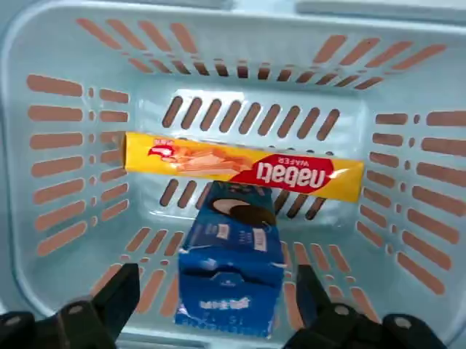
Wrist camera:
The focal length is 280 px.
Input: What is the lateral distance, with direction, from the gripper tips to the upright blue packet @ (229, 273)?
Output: Right: 0.6 cm.
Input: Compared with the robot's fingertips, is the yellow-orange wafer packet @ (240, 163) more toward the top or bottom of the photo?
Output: Top.
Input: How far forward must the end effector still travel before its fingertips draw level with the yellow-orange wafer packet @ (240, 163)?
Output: 7.5 cm.
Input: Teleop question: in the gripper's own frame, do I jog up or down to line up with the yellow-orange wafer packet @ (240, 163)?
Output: Up.
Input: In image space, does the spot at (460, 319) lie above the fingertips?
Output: No.
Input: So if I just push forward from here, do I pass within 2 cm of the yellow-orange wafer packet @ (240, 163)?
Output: No.
